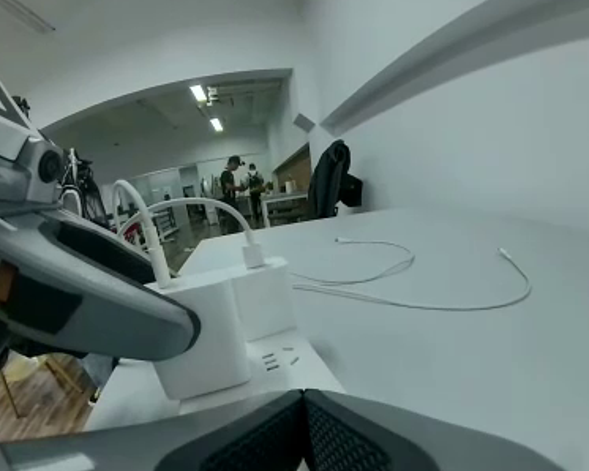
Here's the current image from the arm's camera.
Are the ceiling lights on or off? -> The ceiling lights are on.
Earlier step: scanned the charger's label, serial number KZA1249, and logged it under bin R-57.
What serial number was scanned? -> KZA1249
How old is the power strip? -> Can't tell from the photo.
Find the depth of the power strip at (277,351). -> The scene depth at the power strip at (277,351) is 14.9 cm.
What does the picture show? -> A gripper's view of white chargers plugged into a power strip on a white table, with a robot arm on the left and people in the room behind.
